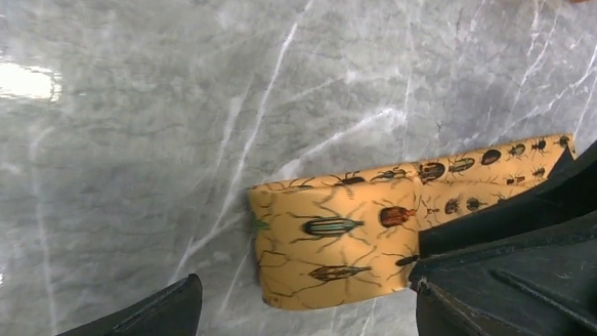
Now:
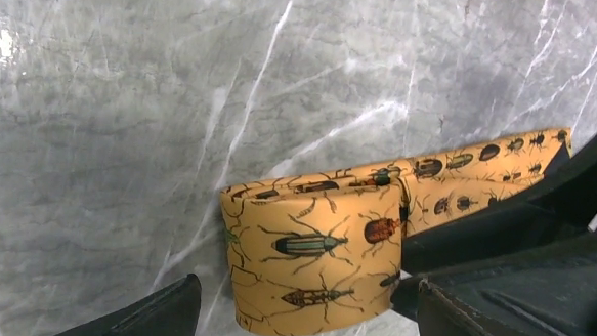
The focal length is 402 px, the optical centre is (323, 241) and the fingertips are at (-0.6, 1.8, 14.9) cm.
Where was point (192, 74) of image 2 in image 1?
[211, 85]
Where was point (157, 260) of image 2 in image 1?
[182, 245]
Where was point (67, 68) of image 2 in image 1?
[111, 81]
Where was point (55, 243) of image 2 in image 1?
[99, 226]
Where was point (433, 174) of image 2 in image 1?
[437, 177]
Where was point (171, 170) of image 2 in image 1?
[194, 167]
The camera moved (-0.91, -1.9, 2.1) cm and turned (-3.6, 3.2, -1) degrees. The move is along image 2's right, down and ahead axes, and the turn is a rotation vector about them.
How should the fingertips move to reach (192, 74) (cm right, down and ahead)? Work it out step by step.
Same point in image 1: (211, 85)
Lens distortion: small
With the camera's turn undone = (211, 85) rotated by (3.6, -3.2, 1) degrees = (186, 50)
Parallax in y = 50 - 74 = -24 px
Pixels from centre = 50 - 241 = -191 px
Depth = (focal length · move down - pixels from centre · move ahead) / parallax = (402 · (-1.9) - (-191) · 2.1) / (-24) = (-763.8 - (-401.1)) / (-24) = -362.7 / (-24) = 15.1 cm
Right of the camera = (x - centre x) · depth / focal length = (192 - 323) · 15.1 / 402 = -4.9 cm
Down from the camera = (y - centre y) · depth / focal length = (74 - 241) · 15.1 / 402 = -6.3 cm
From the fingertips = (right, down, depth) - fingertips = (-4.9, -6.3, 15.1) - (-0.6, 1.8, 14.9) = (-4.3, -8.1, 0.2) cm
Is that point where the fingertips would close? no
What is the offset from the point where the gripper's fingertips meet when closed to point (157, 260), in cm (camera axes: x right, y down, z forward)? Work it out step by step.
Same point in image 1: (182, 245)
Lens distortion: small
With the camera's turn undone = (182, 245) rotated by (3.6, -3.2, 1) degrees = (156, 217)
Parallax in y = 217 - 260 = -43 px
Pixels from centre = 217 - 241 = -24 px
Depth = (focal length · move down - pixels from centre · move ahead) / parallax = (402 · (-1.9) - (-24) · 2.1) / (-43) = (-763.8 - (-50.4)) / (-43) = -713.4 / (-43) = 16.6 cm
Right of the camera = (x - centre x) · depth / focal length = (157 - 323) · 16.6 / 402 = -6.9 cm
Down from the camera = (y - centre y) · depth / focal length = (260 - 241) · 16.6 / 402 = 0.8 cm
From the fingertips = (right, down, depth) - fingertips = (-6.9, 0.8, 16.6) - (-0.6, 1.8, 14.9) = (-6.3, -1.0, 1.7) cm
Is that point where the fingertips would close? no
